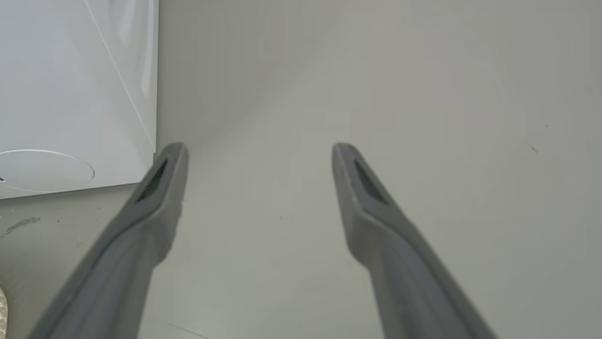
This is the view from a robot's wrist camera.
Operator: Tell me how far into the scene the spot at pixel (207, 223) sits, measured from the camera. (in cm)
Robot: 47.2 cm
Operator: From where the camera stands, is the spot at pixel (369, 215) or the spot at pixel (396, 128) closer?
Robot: the spot at pixel (369, 215)
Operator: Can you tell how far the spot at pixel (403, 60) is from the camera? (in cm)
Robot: 62.9 cm
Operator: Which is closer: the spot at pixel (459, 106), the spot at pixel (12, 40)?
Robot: the spot at pixel (12, 40)
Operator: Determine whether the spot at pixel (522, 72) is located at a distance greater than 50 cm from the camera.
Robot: yes
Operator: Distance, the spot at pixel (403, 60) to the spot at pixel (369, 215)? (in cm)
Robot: 59.7 cm
